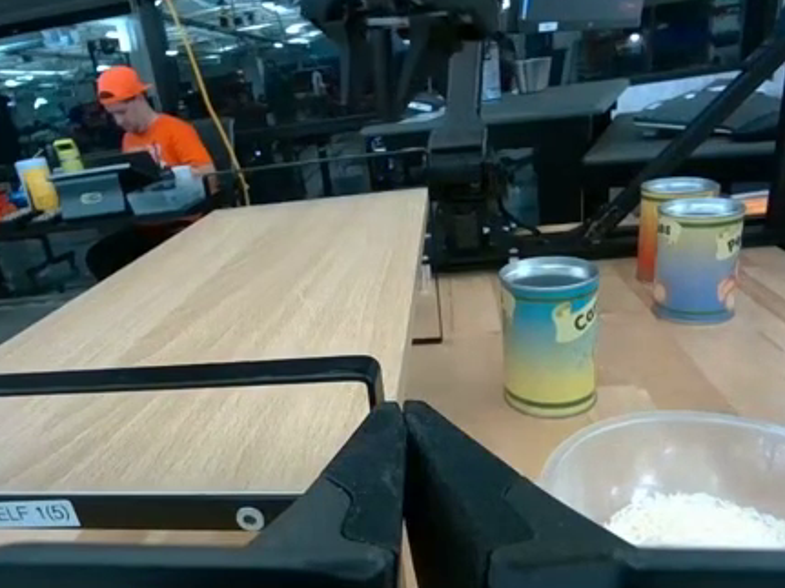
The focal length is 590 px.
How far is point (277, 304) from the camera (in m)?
0.284
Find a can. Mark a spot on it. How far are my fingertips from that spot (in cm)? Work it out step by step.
Where the fingertips would meet: pixel (396, 423), depth ≈ 11.0 cm
Can: pixel (552, 281), depth ≈ 40.1 cm
Ahead = object depth - fingertip depth = 40.1 - 11.0 = 29.1 cm
Right of the fingertips ≈ 13.3 cm
Down from the fingertips ≈ -4.6 cm
Straight-line distance = sqrt(ahead^2 + right^2 + down^2) = sqrt(29.1^2 + 13.3^2 + (-4.6)^2) = 32.3 cm
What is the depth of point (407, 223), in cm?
39.7
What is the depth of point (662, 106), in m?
1.171
